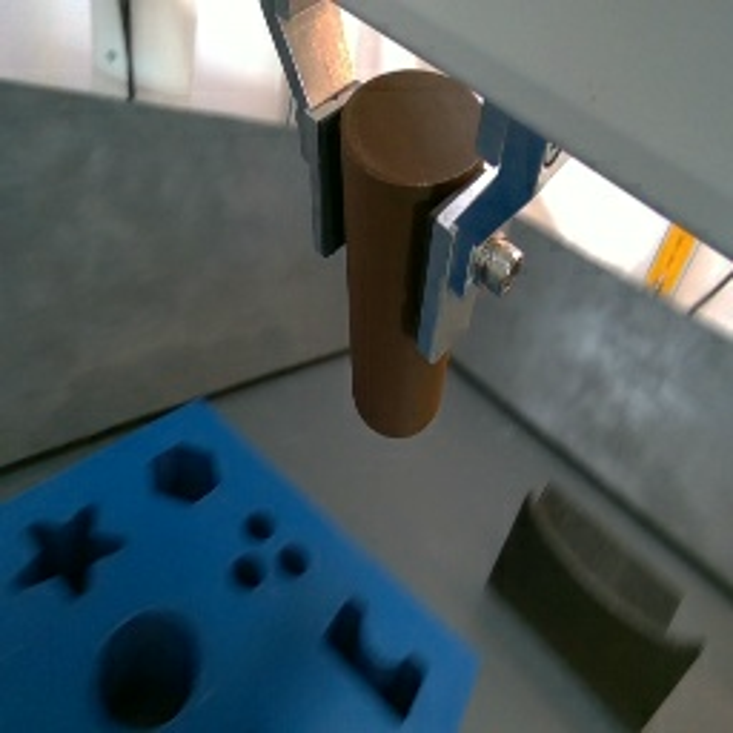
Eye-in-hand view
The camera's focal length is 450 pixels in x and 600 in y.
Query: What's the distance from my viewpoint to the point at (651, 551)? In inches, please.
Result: 18.0 in
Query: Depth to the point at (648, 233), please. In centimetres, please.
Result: 65.4 cm
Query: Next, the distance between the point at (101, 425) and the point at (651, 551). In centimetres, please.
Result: 52.4 cm
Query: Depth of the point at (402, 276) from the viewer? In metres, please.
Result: 0.130 m
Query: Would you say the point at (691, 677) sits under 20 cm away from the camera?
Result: No
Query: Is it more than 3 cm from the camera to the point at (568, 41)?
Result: Yes
